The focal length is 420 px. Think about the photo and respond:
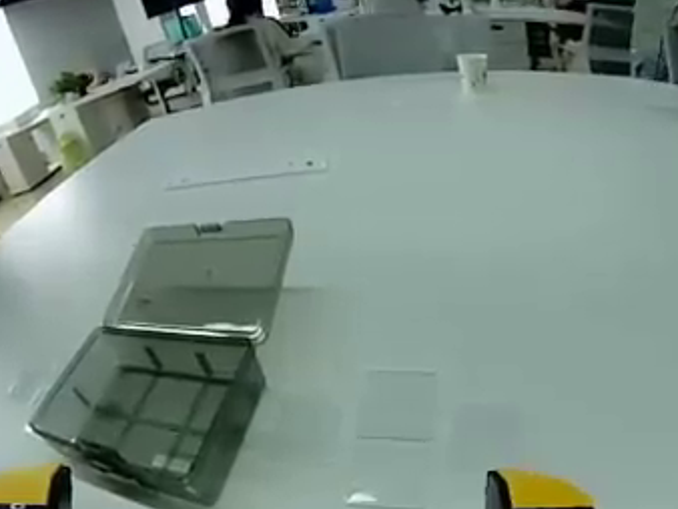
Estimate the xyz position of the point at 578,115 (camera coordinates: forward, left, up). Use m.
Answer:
(0.700, -0.476, 0.273)

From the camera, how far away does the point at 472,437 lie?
250 millimetres

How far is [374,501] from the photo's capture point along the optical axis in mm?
225

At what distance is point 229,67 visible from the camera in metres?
2.237

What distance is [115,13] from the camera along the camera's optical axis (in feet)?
16.698

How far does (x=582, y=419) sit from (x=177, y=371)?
0.320m

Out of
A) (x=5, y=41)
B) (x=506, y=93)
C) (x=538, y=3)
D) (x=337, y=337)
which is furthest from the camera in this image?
(x=5, y=41)

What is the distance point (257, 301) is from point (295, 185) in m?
0.311

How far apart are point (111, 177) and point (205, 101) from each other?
1.703 metres

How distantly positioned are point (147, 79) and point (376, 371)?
4252mm

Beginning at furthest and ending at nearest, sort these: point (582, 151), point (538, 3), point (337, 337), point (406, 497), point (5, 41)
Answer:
point (5, 41), point (538, 3), point (582, 151), point (337, 337), point (406, 497)

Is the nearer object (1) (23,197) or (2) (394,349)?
(2) (394,349)

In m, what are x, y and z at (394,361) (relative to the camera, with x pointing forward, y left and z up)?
(0.316, -0.044, -0.081)

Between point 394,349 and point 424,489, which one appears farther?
point 394,349

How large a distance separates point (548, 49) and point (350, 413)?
3.243 m

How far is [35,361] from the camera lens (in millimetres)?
374

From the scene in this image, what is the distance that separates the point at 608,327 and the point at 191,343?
1.126 feet

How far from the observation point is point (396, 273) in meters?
0.403

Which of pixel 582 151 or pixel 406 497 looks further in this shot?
pixel 582 151

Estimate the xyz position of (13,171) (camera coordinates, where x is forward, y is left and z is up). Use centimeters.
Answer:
(341.5, 335.0, 96.8)

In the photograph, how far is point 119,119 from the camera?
3.840 metres

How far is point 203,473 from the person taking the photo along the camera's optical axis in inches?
8.61

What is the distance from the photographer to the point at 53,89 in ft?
11.465
